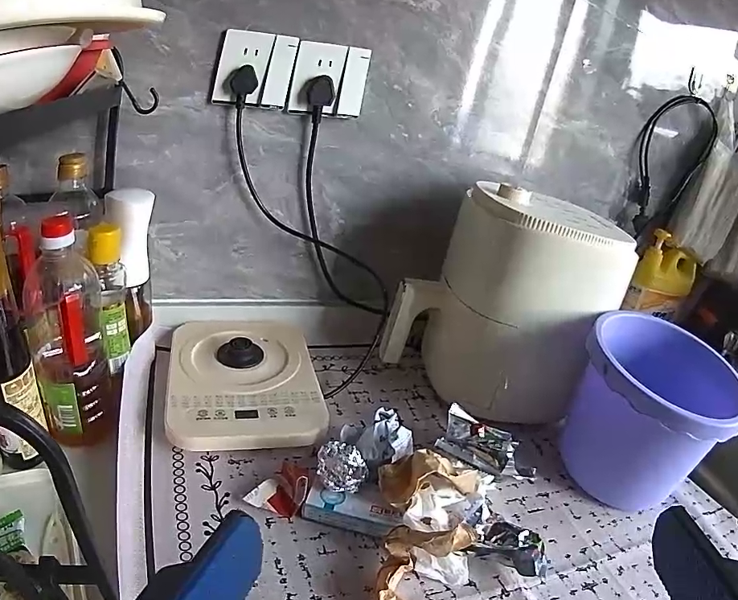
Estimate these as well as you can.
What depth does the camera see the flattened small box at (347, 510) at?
394 millimetres
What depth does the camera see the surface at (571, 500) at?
469 millimetres
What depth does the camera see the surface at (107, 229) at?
448 millimetres
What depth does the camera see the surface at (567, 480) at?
498 millimetres
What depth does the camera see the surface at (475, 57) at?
587 millimetres
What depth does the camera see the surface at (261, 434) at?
458 millimetres
